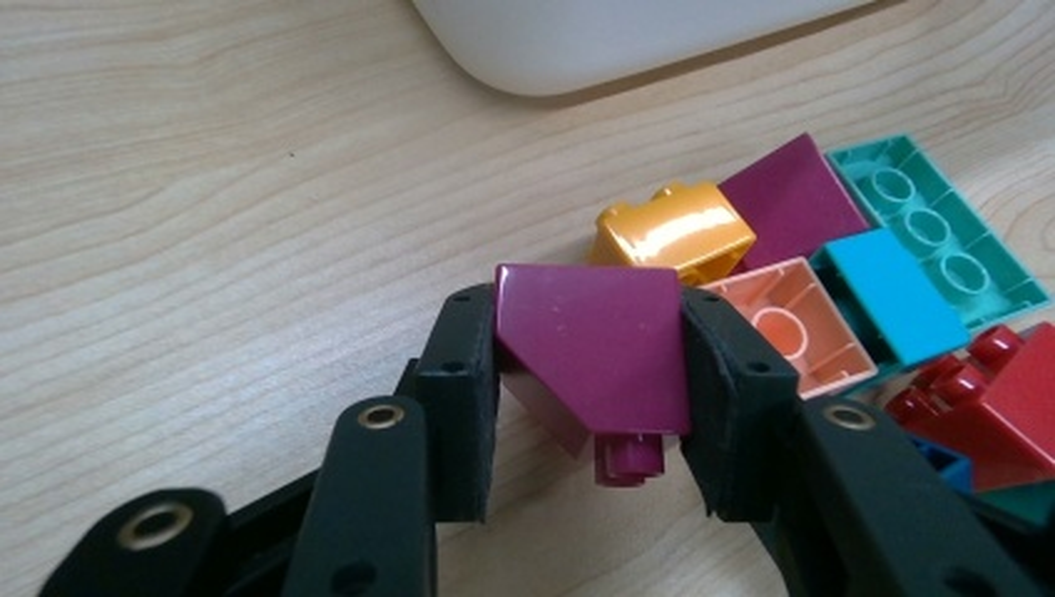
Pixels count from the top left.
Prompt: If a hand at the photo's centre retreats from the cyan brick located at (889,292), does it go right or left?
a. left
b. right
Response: a

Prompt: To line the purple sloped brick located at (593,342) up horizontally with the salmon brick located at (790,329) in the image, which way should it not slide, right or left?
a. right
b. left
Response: b

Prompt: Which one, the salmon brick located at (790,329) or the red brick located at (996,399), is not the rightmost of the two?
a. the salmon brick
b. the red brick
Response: a

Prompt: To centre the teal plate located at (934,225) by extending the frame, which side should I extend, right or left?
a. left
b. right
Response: b

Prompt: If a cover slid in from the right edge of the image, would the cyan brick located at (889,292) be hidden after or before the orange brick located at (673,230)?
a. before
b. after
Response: a

